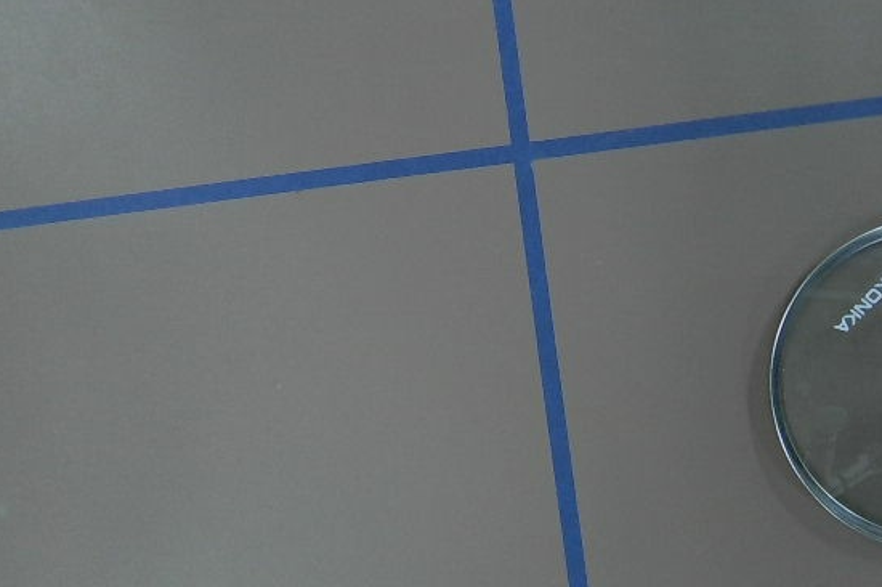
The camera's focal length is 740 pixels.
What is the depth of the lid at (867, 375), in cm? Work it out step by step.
Real size ≈ 15.9 cm
Edges: (867, 233), (867, 533)
Size in pixels = 533 - 233 = 300 px
Depth = focal length × real size / size in pixels = 740 × 15.9 / 300 = 39.2 cm
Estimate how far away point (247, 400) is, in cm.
41.1
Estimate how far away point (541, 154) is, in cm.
41.0
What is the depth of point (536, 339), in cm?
40.8
